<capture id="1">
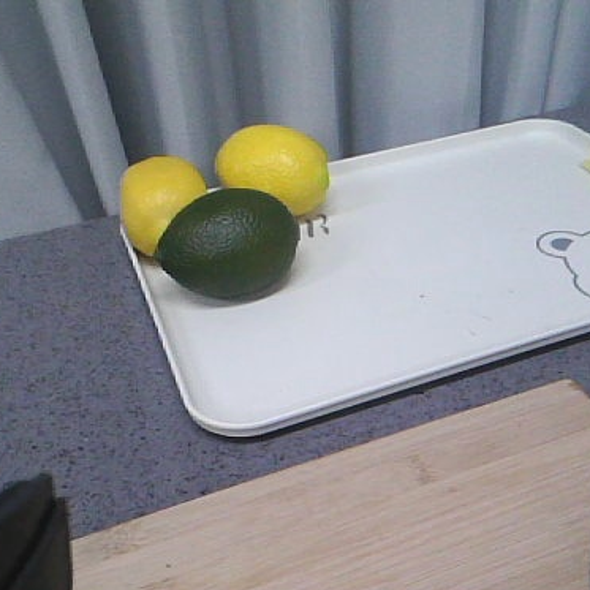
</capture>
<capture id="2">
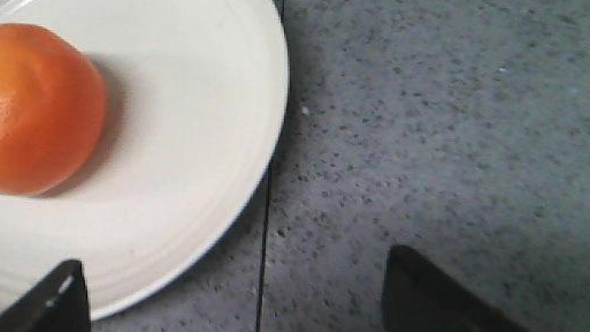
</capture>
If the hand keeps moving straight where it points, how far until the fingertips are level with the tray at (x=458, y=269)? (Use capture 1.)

0.386 m.

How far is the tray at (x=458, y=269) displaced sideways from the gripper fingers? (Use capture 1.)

Right 0.086 m.

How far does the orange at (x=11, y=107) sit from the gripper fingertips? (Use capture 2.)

0.134 m.

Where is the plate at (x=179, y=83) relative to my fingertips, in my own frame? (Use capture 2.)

Left 0.026 m; up 0.004 m; forward 0.158 m.

